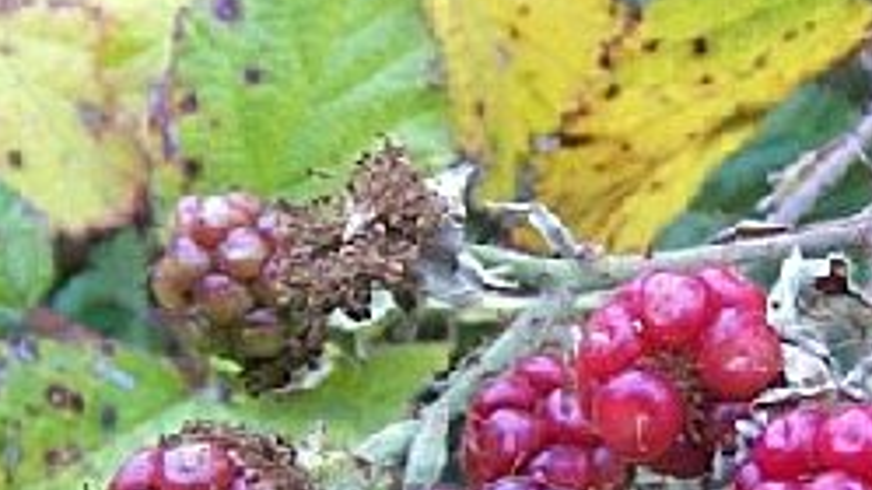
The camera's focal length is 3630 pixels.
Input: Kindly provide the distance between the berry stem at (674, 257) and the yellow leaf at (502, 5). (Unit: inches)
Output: 2.6 inches
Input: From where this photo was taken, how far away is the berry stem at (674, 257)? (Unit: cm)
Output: 22.5 centimeters
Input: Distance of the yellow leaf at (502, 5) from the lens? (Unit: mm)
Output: 286 millimeters
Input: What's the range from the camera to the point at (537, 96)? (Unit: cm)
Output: 28.1 centimeters
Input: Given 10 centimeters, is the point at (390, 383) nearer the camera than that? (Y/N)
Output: N
